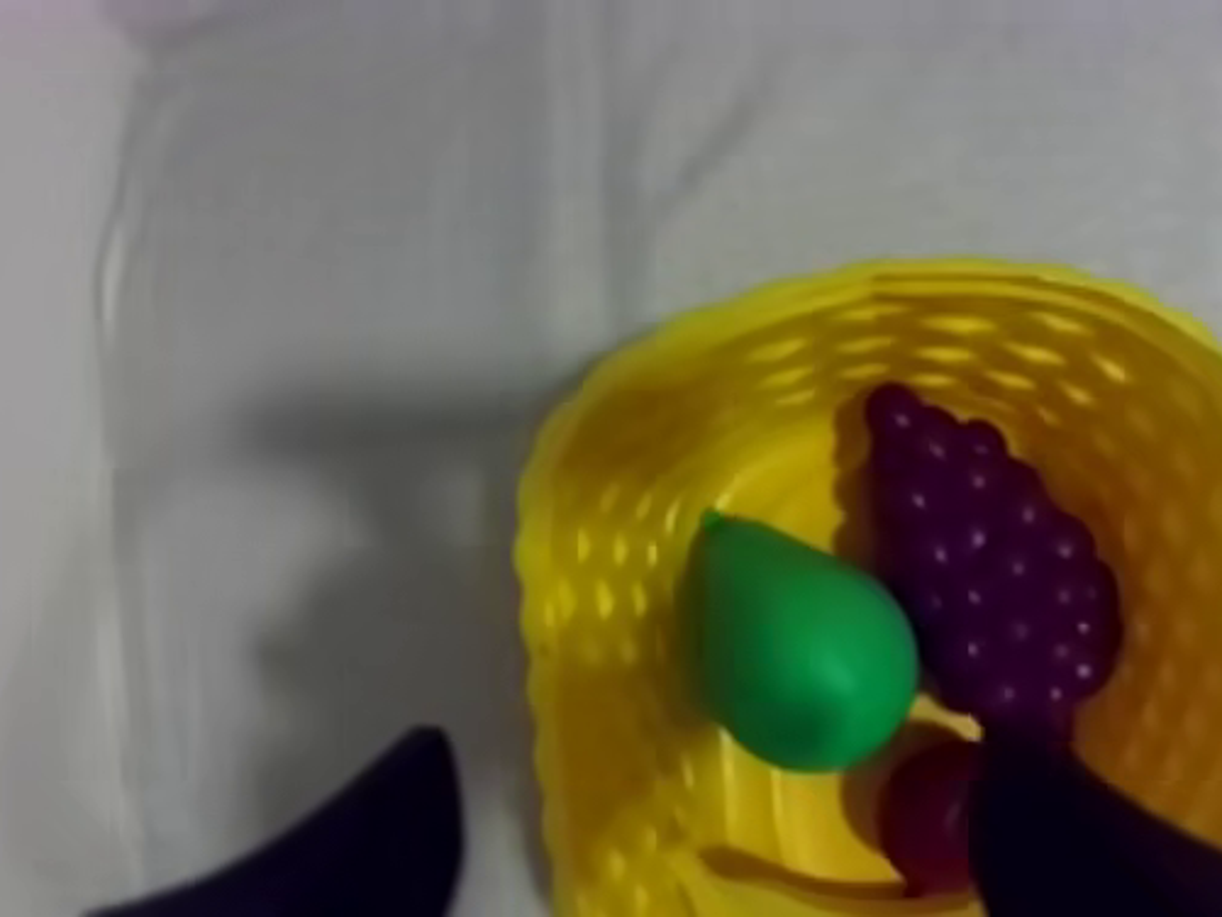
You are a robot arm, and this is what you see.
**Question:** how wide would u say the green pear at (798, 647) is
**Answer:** 3.2 inches

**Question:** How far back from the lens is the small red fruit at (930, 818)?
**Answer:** 11.5 inches

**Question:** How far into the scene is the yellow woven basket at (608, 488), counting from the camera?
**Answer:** 10.5 inches

